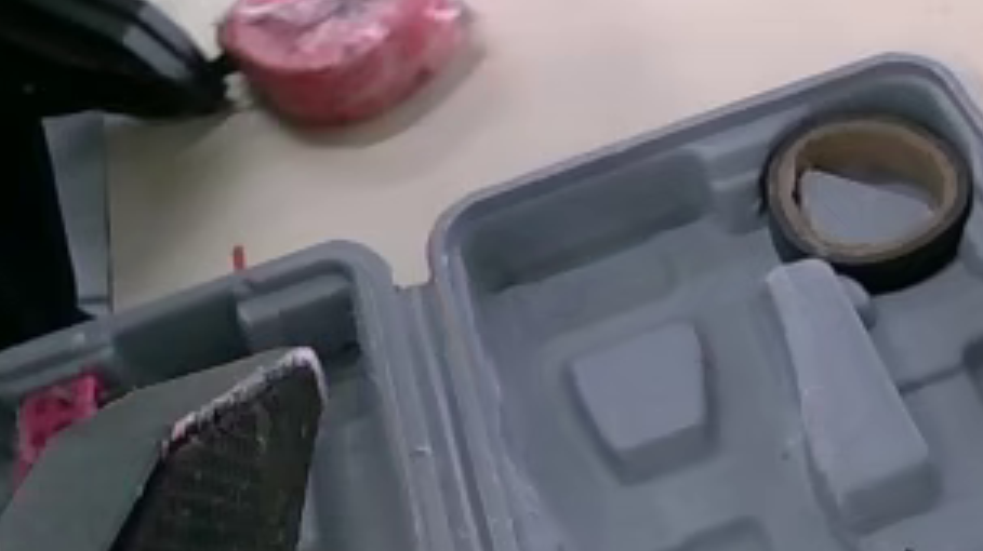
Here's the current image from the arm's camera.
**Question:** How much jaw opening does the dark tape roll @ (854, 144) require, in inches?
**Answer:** Approx. 1.6 in

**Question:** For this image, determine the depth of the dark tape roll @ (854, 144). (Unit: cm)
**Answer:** Approx. 27.5 cm

